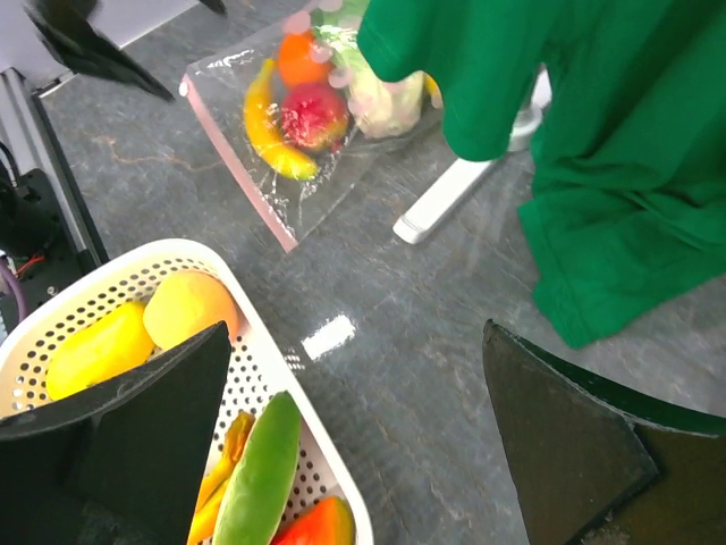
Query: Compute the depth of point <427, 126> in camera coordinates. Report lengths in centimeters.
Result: 52.1
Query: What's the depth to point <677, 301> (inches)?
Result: 16.4
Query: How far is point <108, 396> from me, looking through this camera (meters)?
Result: 0.088
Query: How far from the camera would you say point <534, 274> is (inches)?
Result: 17.5
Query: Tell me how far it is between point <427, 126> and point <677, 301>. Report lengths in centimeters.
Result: 31.7
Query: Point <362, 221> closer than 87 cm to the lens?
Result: Yep
